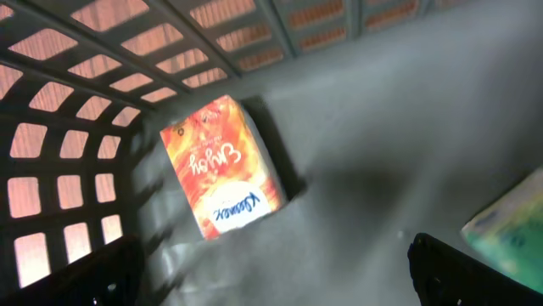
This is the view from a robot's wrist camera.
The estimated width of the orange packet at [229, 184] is 0.051m.
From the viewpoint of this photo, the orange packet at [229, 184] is 0.154m away.
